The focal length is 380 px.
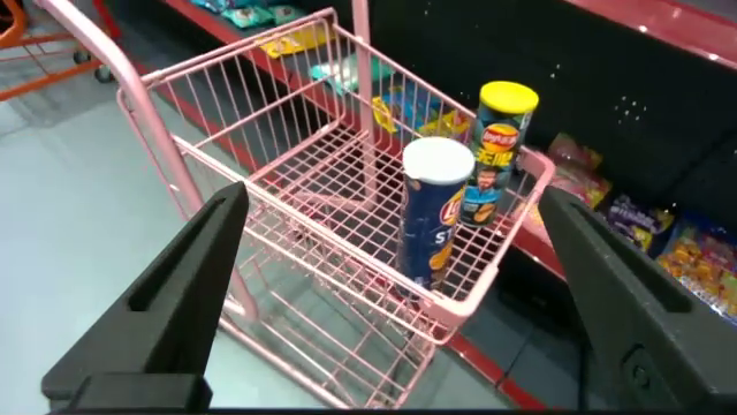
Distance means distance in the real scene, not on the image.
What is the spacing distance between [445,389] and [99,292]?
1.039m

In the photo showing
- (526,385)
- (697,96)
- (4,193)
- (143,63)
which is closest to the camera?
(697,96)

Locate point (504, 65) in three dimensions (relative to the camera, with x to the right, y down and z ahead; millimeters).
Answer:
(328, -359, 889)

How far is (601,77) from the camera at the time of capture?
0.771 metres

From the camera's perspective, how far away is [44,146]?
142.9 centimetres

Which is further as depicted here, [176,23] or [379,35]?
[176,23]

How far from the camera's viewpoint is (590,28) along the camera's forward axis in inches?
29.05

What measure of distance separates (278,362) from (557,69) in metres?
0.959

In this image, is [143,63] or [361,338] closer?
[361,338]

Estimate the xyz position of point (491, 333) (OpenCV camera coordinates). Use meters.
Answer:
(0.339, 0.327, 1.028)

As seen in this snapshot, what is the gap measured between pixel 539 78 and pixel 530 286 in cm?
55.8

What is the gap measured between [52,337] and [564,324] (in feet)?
4.629

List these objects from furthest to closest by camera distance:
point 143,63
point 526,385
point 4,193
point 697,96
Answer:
point 143,63
point 4,193
point 526,385
point 697,96

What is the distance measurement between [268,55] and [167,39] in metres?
1.305

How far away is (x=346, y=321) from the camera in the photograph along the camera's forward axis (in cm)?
109.6

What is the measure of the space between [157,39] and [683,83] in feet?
7.198

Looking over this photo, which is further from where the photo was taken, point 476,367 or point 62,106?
point 62,106

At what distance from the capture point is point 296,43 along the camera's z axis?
104.3cm

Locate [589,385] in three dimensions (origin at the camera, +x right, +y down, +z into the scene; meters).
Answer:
(0.575, 0.444, 0.964)

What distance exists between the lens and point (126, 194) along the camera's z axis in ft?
4.344

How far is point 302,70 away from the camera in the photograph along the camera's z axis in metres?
0.977

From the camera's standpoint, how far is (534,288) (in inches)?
41.42

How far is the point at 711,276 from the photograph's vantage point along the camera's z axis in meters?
0.673
